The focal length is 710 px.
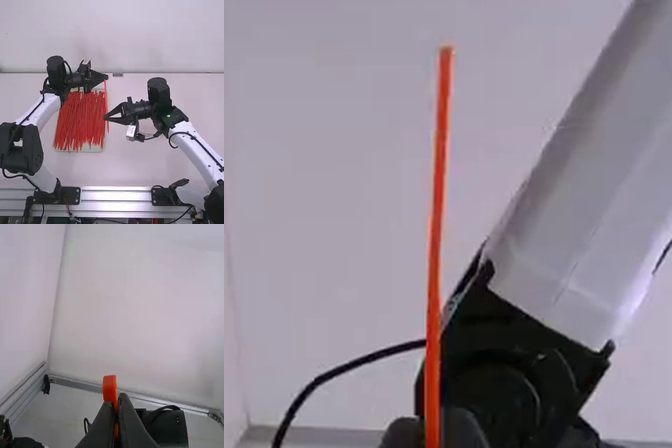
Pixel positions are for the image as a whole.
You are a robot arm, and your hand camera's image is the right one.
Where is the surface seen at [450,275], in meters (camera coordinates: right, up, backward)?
(0.003, -0.060, -0.838)

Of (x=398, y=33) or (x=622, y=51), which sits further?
(x=398, y=33)

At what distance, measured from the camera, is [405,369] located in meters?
0.886

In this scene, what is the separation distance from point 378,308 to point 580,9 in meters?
0.413

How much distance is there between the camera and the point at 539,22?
739 millimetres

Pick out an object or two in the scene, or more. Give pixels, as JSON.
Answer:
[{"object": "cable tie", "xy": [436, 224]}]

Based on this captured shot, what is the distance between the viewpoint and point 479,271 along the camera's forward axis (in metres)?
0.256

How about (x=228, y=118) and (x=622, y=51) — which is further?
(x=228, y=118)

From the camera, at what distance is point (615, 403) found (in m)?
0.862

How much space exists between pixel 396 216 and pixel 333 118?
0.435ft

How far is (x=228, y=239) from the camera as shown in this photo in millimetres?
841

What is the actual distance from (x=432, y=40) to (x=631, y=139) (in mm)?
544

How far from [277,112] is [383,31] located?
0.498 ft

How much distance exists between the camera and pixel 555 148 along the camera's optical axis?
257 millimetres

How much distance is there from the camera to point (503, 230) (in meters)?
0.263

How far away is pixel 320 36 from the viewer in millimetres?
758

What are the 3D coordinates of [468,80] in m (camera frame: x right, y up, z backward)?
(0.022, 0.156, -0.763)

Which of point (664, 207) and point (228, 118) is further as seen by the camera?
point (228, 118)
